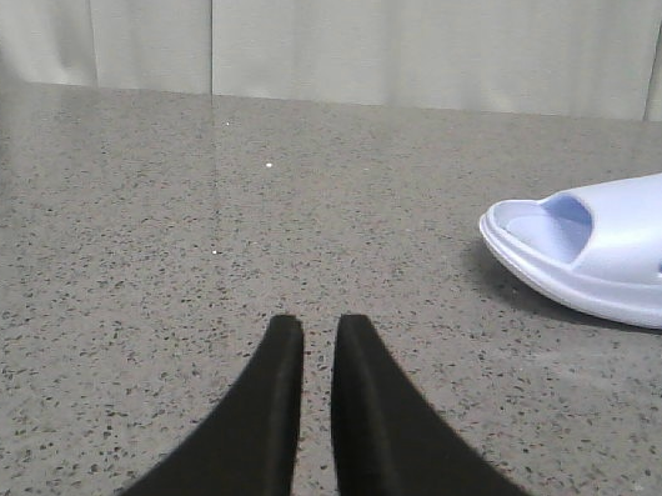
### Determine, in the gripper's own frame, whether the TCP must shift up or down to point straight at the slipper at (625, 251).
down

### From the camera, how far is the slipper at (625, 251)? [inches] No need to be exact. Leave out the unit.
11

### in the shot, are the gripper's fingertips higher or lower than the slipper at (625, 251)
lower

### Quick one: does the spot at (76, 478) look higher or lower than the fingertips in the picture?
lower

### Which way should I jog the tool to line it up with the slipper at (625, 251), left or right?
right

